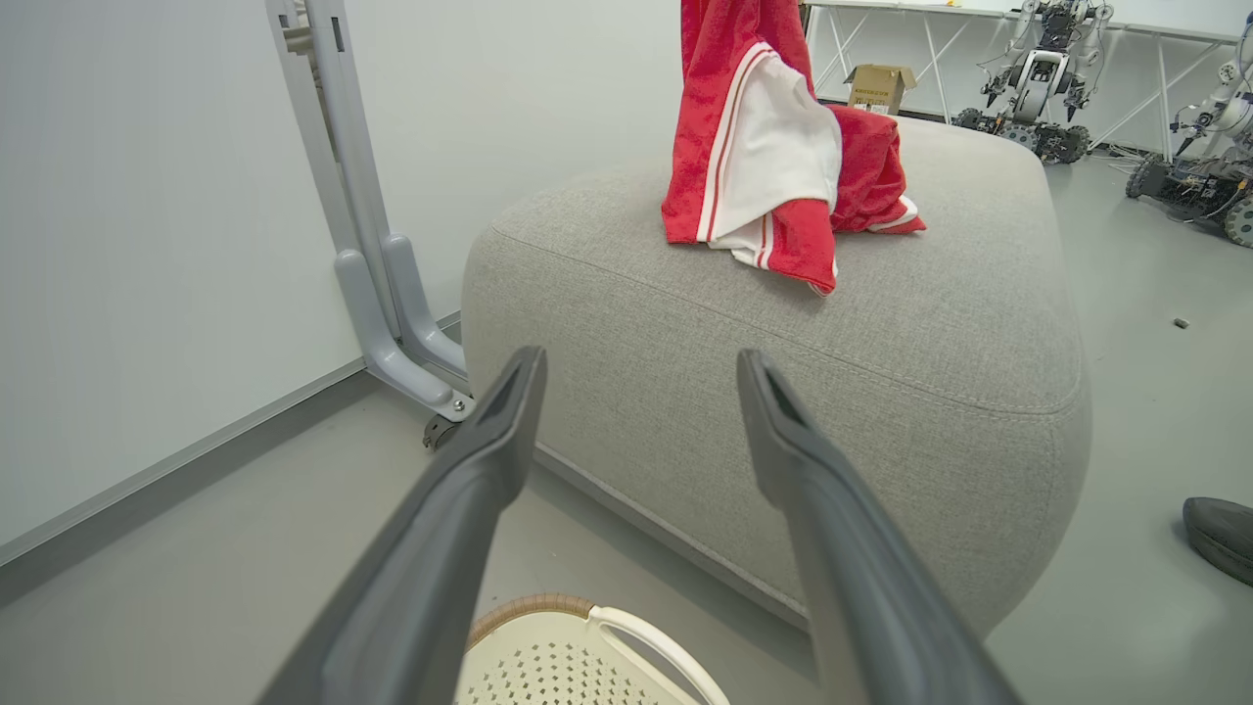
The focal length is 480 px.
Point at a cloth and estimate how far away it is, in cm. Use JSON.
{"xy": [780, 182], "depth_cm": 34.1}
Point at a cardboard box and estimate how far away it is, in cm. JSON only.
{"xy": [876, 74], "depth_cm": 277.9}
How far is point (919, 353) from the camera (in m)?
0.31
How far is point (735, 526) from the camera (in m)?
0.39
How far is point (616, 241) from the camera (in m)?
0.42
